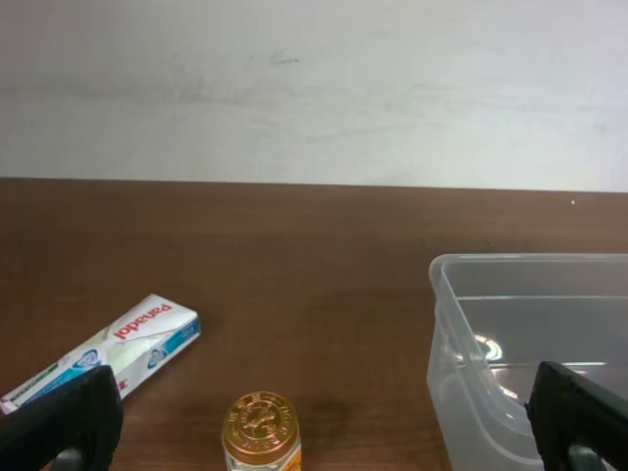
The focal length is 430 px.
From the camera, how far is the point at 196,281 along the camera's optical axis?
16.65 inches

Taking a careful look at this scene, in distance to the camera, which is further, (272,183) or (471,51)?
(272,183)

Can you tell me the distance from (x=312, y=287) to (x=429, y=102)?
1.100 ft

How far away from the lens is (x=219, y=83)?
581 mm

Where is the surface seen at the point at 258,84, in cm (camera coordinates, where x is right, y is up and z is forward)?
(-7.5, 20.6, 58.2)

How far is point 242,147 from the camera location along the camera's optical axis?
0.62 meters

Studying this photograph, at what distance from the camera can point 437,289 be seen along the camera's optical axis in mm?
262

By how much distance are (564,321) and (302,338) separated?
0.20m

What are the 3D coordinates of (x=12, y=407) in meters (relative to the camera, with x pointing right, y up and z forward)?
(-0.181, -0.104, 0.260)

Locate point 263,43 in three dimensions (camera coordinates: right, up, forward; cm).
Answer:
(-6.5, 25.1, 55.7)

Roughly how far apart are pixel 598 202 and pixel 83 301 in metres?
0.68

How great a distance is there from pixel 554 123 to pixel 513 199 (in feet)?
0.40

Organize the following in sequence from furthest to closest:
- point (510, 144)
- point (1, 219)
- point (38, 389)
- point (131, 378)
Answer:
1. point (510, 144)
2. point (1, 219)
3. point (131, 378)
4. point (38, 389)

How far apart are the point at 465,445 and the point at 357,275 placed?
21.8 cm

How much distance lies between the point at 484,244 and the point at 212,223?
0.33 metres

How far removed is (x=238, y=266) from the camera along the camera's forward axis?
448mm

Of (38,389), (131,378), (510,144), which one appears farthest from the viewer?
(510,144)

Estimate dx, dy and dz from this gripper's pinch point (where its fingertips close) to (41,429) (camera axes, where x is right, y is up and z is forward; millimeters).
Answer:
(-48, 2, -24)

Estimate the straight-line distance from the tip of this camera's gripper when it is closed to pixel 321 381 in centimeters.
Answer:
23.2

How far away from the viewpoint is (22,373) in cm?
31.7

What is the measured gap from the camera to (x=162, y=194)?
0.61 meters

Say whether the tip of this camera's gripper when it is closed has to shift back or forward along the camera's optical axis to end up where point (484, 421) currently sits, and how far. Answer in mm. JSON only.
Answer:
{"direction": "forward", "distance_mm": 106}

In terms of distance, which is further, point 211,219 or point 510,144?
point 510,144

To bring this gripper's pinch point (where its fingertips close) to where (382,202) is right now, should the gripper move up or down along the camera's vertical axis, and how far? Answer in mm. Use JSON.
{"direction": "up", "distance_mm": 81}

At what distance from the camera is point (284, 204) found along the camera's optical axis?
1.905ft

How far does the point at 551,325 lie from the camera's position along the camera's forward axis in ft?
1.01
